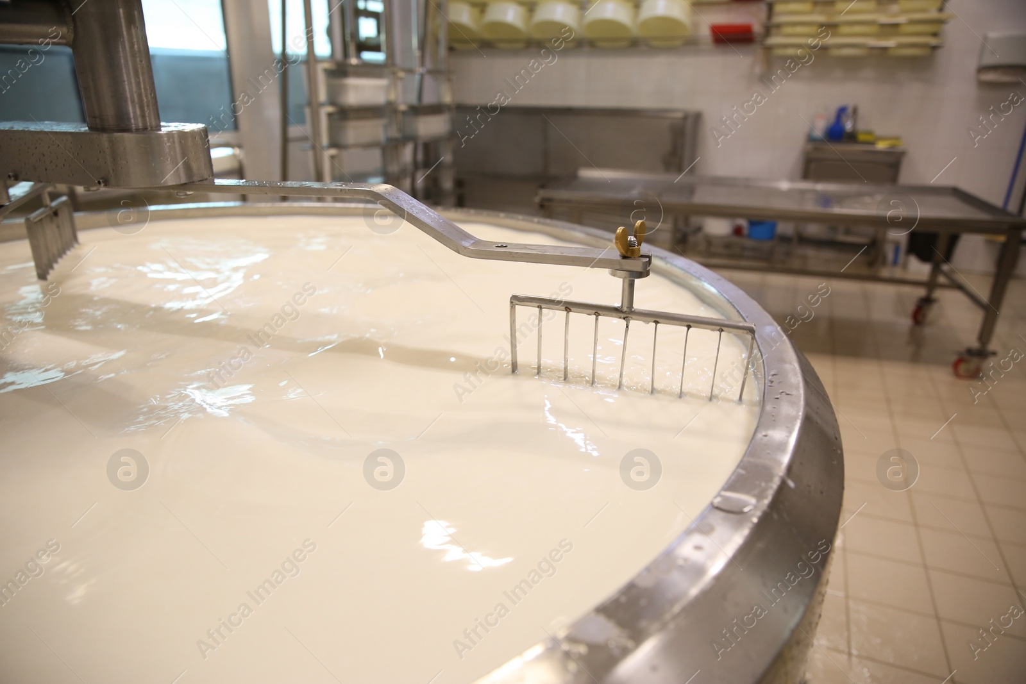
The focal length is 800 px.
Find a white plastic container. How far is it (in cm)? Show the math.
Pixel: (356, 90)
Edges: (326, 90), (386, 91)
Apparent span = sqrt((386 - 326)**2 + (91 - 90)**2) = 60 px
Physical span ~ 34.4 cm
Distance = focal length * physical span / apparent span = 800 * 34.4 / 60 = 458.7 cm
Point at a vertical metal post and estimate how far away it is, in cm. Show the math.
Pixel: (1000, 285)
Edges: (981, 350), (1016, 231)
Apparent span = sqrt((1016 - 981)**2 + (350 - 231)**2) = 124 px
Physical span ~ 63.1 cm
Distance = focal length * physical span / apparent span = 800 * 63.1 / 124 = 407.1 cm
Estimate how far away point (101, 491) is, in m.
1.484
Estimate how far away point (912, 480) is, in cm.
317.6
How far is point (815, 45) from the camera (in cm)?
554.7
